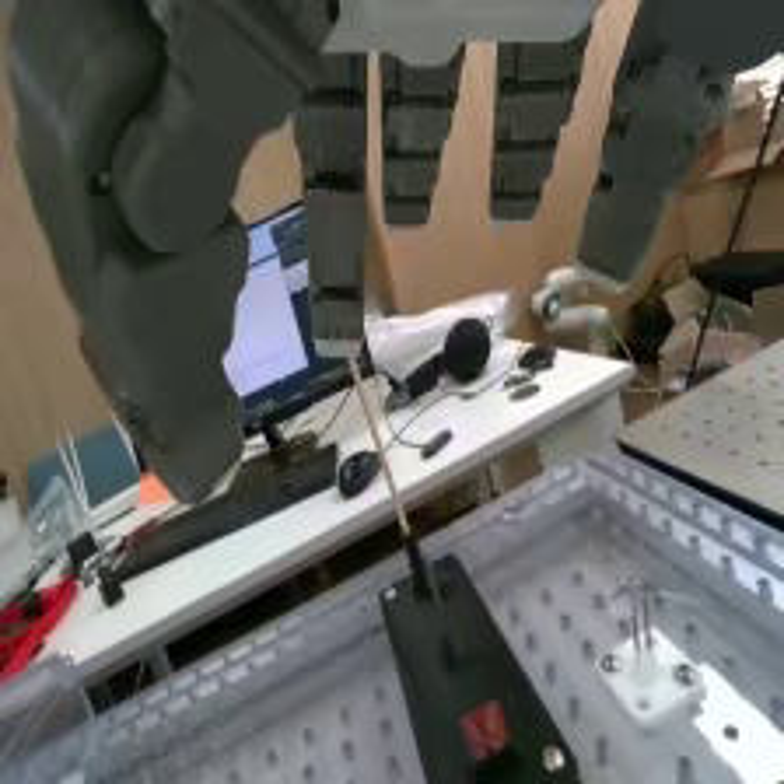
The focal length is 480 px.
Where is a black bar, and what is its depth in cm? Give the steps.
Position in the image: (460, 673)
Edge pixels: (407, 709), (510, 650)
Apparent size = √((510 - 407)² + (709 - 650)²) = 119 px
Actual size ≈ 6.8 cm
Distance from the camera = focal length · actual size / apparent size = 480 · 6.8 / 119 = 27.4 cm
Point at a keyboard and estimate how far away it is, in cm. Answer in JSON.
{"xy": [229, 519], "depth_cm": 87.2}
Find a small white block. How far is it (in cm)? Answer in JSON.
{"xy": [652, 680], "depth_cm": 24.0}
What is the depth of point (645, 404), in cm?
266.4
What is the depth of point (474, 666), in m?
0.292
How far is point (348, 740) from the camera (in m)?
0.294
